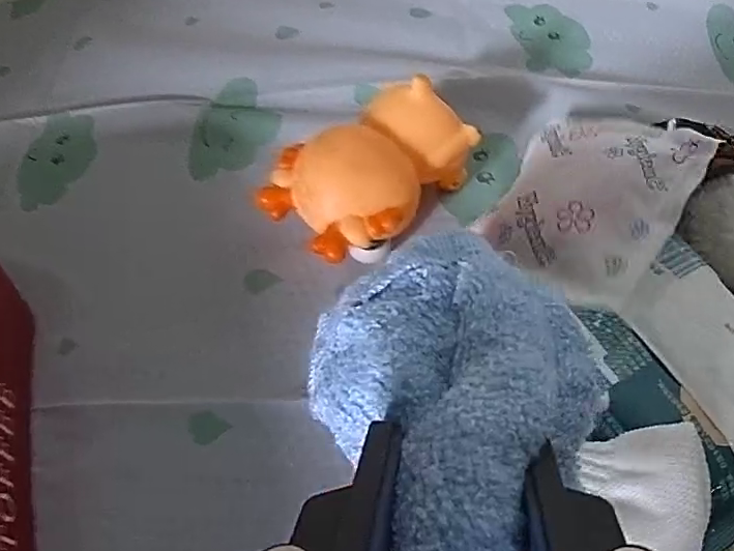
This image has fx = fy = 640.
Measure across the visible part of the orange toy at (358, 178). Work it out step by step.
Physical size ≈ 7.1 cm
Opposite edges: (304, 221), (448, 107)
Size in the image = √((448 - 304)² + (221 - 107)²) = 184 px
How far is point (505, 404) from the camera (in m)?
0.12
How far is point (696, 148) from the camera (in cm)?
22.4
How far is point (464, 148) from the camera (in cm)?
24.8
